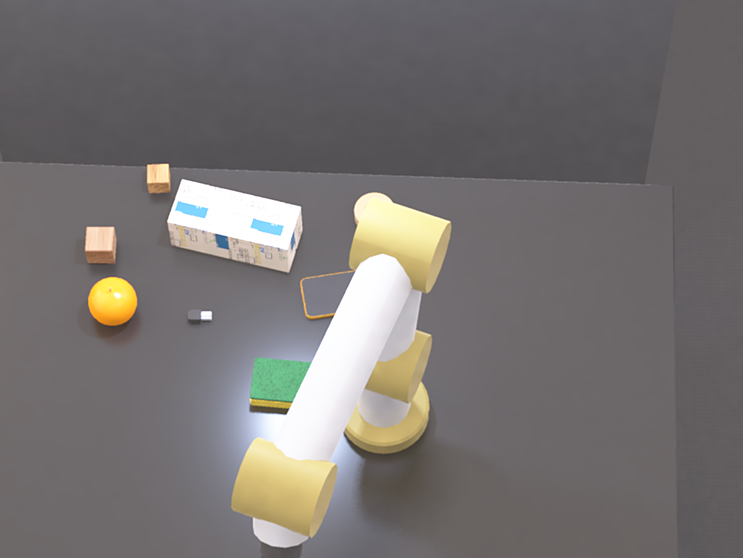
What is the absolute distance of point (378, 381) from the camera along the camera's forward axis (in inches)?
139.26

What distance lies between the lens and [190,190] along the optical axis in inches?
151.12

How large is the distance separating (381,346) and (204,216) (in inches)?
22.04

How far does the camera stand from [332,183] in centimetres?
392.9

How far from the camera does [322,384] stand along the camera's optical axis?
3.316 meters

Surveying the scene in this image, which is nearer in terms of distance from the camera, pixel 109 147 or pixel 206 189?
pixel 206 189

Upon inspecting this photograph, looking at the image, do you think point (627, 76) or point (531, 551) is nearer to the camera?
point (531, 551)

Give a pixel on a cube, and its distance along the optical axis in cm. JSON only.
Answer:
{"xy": [100, 245], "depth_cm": 383.4}

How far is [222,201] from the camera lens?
3.829 m

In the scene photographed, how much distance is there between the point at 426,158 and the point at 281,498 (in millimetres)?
1427

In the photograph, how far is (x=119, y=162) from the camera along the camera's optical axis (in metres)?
4.642

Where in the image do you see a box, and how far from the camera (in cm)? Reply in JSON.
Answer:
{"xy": [235, 226], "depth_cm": 380.9}

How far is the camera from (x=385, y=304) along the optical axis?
335.5 cm

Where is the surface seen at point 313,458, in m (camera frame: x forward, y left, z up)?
(3.292, 0.076, -0.234)

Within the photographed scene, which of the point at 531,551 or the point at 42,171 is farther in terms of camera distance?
the point at 42,171

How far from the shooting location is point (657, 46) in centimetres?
421.6

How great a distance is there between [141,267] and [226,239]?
0.486ft

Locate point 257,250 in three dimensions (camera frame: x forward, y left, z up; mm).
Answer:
(3818, 174, 44)

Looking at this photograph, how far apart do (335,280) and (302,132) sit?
0.731 metres
